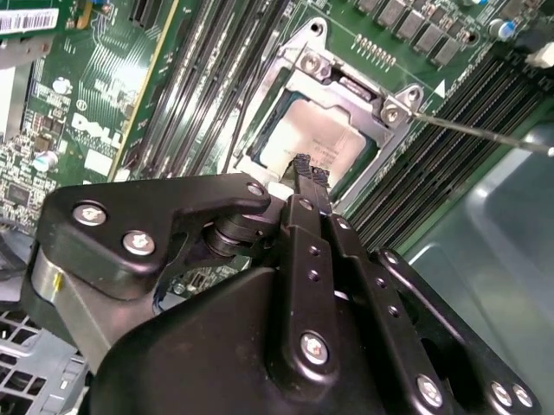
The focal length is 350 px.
Operator: Judging by depth only, is the cpu at (x=325, y=143) nearer to the viewer than the loose lever at (x=485, y=133)? Return a boolean.
Robot: False
Operator: Quick one: depth of the spot at pixel (x=139, y=315)?
Robot: Roughly 6.9 cm.
Operator: Tell me the distance between the spot at pixel (x=25, y=395) and the cpu at (x=325, y=143).
Robot: Close to 23.2 cm.
Operator: Is the spot at pixel (x=25, y=395) further away from the camera than the spot at pixel (x=537, y=345)? Return a boolean.
Robot: True
Operator: Am I right that the spot at pixel (x=309, y=205) is closer to the camera than the spot at pixel (x=432, y=194), or not? Return a boolean.
Robot: True
Operator: Tell me the distance from the viewpoint to the spot at pixel (x=12, y=87).
Robot: About 16.0 cm.
